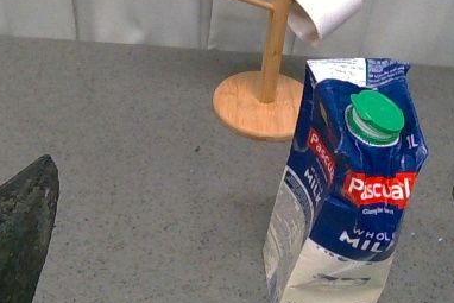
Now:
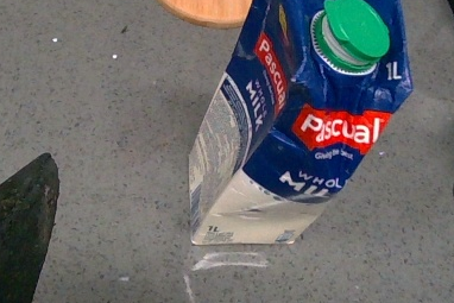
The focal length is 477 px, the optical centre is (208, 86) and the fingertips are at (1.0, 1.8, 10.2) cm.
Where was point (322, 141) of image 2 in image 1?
[366, 199]
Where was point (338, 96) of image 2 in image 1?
[373, 164]
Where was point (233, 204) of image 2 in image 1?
[305, 273]
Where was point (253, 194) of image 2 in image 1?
[321, 258]
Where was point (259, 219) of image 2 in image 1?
[330, 290]
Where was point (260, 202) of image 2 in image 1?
[328, 266]
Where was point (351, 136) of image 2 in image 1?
[389, 195]
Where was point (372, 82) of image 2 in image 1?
[398, 151]
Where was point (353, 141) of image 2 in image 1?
[392, 199]
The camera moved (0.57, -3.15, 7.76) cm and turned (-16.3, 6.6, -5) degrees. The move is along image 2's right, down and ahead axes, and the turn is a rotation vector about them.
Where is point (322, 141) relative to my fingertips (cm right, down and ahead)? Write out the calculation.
Same point in image 1: (366, 199)
Lens distortion: small
Without the rotation = (366, 199) rotated by (16.3, -6.6, 5) degrees = (299, 70)
Disparity in y = 70 - 141 = -71 px
Pixels from centre = 70 - 86 = -16 px
Depth = (focal length * move down - pixels from centre * move ahead) / disparity = (477 * (-3.15) - (-16) * 7.76) / (-71) = (-1502.55 - (-124.16)) / (-71) = -1378.39 / (-71) = 19.4 cm
Right of the camera = (x - centre x) * depth / focal length = (322 - 208) * 19.4 / 477 = 4.6 cm
Down from the camera = (y - centre y) * depth / focal length = (141 - 86) * 19.4 / 477 = 2.2 cm
From the fingertips = (right, down, depth) - fingertips = (4.6, 2.2, 19.4) - (1.0, 1.8, 10.2) = (3.6, 0.4, 9.2) cm
Between the fingers? no
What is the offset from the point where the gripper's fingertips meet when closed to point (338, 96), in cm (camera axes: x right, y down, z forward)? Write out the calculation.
Same point in image 1: (373, 164)
Lens distortion: small
Without the rotation = (373, 164) rotated by (16.3, -6.6, 5) degrees = (311, 38)
Disparity in y = 38 - 96 = -58 px
Pixels from centre = 38 - 86 = -48 px
Depth = (focal length * move down - pixels from centre * move ahead) / disparity = (477 * (-3.15) - (-48) * 7.76) / (-58) = (-1502.55 - (-372.48)) / (-58) = -1130.07 / (-58) = 19.5 cm
Right of the camera = (x - centre x) * depth / focal length = (338 - 208) * 19.5 / 477 = 5.3 cm
Down from the camera = (y - centre y) * depth / focal length = (96 - 86) * 19.5 / 477 = 0.4 cm
From the fingertips = (right, down, depth) - fingertips = (5.3, 0.4, 19.5) - (1.0, 1.8, 10.2) = (4.3, -1.4, 9.3) cm
Between the fingers? no
